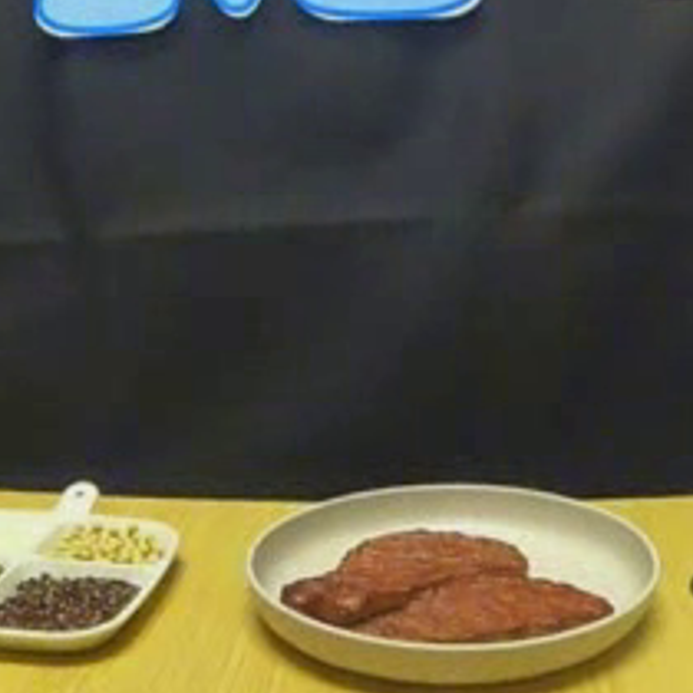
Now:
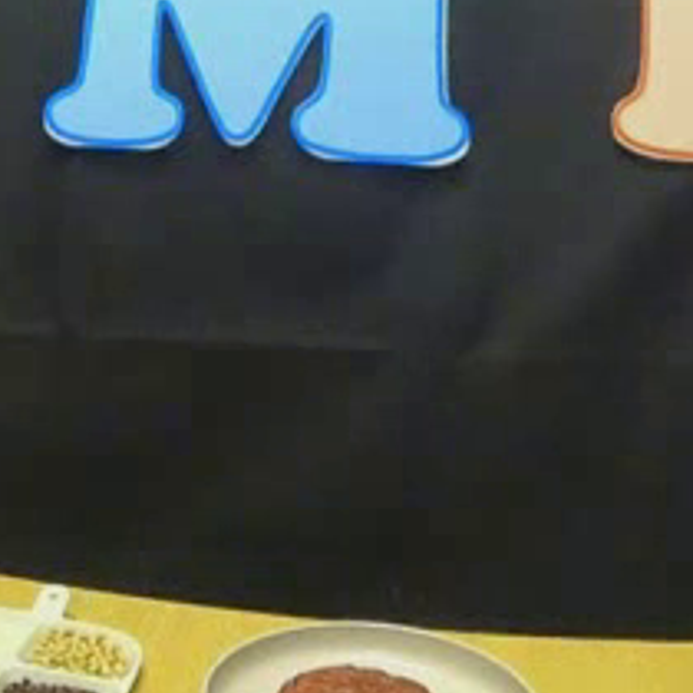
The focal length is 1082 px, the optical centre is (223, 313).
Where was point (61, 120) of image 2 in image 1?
[53, 13]
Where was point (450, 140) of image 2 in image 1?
out of view
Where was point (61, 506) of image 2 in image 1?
[99, 431]
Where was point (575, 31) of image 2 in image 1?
out of view
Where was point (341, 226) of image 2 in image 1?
[360, 92]
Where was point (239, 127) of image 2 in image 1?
out of view
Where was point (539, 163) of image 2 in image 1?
[556, 9]
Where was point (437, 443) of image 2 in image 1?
[499, 321]
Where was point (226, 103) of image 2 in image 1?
out of view
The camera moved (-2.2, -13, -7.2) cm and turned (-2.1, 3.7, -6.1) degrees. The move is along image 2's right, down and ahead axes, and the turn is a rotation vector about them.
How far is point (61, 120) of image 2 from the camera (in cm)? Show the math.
In image 1: (53, 13)
Lens distortion: too large to triangulate
Depth ~ 87.1 cm
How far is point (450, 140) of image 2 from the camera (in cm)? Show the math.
In image 1: out of view, so can't triangulate
Depth ~ 86.4 cm
